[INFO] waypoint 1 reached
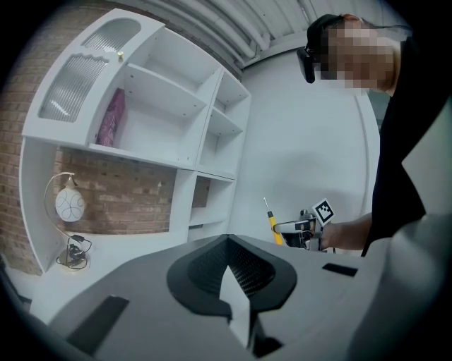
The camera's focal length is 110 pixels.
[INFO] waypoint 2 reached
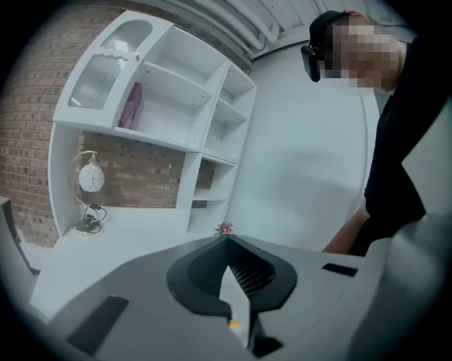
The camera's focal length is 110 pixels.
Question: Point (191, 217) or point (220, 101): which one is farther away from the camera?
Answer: Point (191, 217).

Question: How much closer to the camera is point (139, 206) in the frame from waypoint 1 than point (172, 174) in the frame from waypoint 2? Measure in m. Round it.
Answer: 0.22 metres.

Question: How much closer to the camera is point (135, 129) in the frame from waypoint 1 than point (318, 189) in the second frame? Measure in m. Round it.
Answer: 0.08 metres.

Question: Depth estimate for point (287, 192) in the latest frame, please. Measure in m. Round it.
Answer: ~0.65 metres.

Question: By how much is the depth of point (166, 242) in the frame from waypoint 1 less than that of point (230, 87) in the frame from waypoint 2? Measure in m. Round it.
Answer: 0.14 metres.

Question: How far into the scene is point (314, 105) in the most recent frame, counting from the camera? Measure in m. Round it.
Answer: ~0.52 metres.

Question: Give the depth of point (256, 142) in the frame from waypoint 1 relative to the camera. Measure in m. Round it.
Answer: ~0.83 metres.

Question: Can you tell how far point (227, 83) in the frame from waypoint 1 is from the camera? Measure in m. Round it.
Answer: ~0.57 metres.

